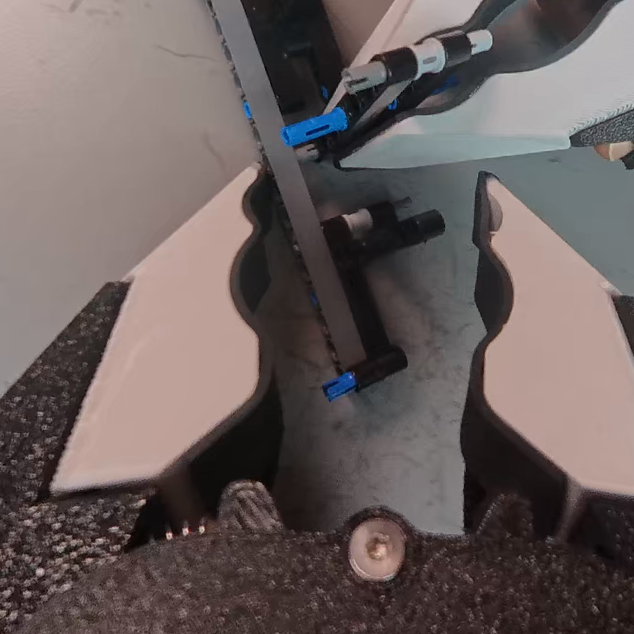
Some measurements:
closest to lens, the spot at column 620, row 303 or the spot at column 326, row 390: spot at column 620, row 303
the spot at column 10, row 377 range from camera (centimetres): 13
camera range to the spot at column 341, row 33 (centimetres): 16
